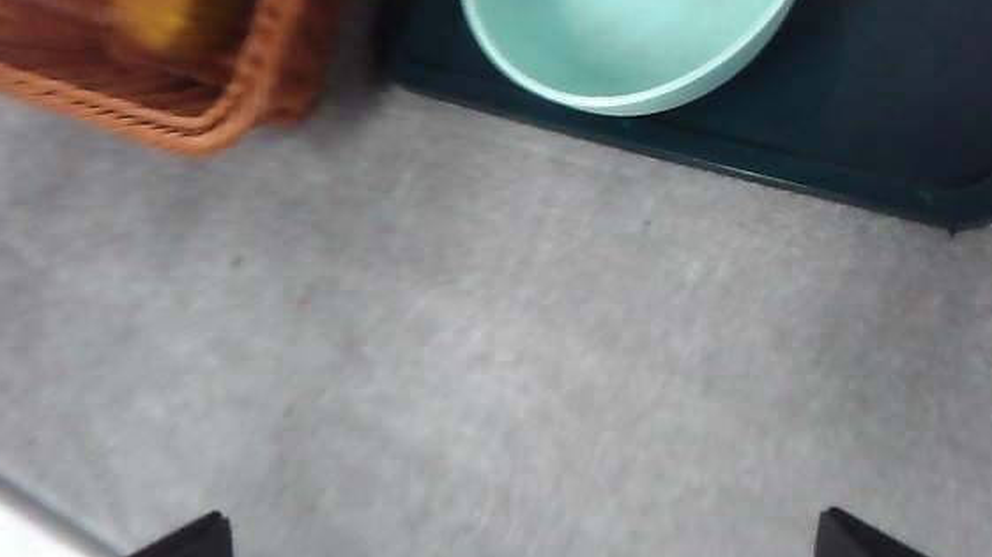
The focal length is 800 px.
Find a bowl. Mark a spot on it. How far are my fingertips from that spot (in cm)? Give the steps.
Where the fingertips would meet: at (529, 535), depth ≈ 12.3 cm
Bowl: at (612, 18), depth ≈ 30.7 cm
Ahead = object depth − fingertip depth = 30.7 − 12.3 = 18.4 cm
Right of the fingertips ≈ 3.3 cm
Down from the fingertips ≈ -15.5 cm
Straight-line distance = √(ahead² + right² + down²) = √(18.4² + 3.3² + (-15.5)²) = 24.3 cm
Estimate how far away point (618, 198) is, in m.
0.31
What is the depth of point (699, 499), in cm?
28.8
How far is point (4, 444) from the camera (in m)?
0.43
